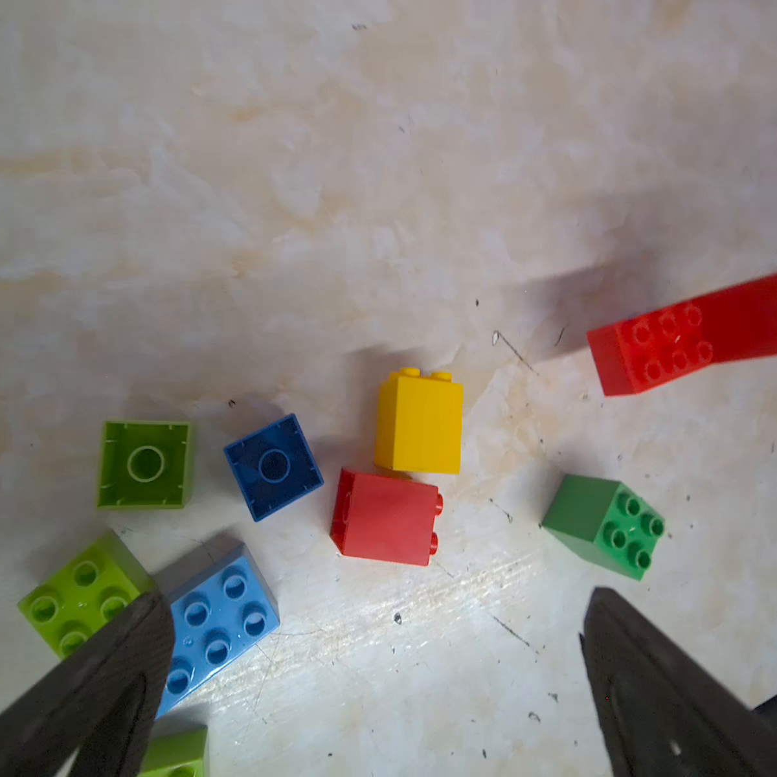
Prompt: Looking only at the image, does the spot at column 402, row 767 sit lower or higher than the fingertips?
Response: In the image, the spot at column 402, row 767 appears lower than the fingertips.

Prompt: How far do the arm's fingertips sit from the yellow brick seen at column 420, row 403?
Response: I estimate 107 millimeters.

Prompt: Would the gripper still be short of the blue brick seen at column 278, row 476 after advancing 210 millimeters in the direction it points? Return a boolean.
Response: false

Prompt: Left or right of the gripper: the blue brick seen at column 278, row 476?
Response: My answer: left.

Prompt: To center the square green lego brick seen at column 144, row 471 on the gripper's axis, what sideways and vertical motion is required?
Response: Shift 90 millimeters left and 22 millimeters down.

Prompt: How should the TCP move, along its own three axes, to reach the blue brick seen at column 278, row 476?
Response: It's 40 millimeters left, 32 millimeters down and 84 millimeters forward in the gripper's frame.

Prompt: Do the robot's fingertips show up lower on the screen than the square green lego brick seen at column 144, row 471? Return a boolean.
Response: True.

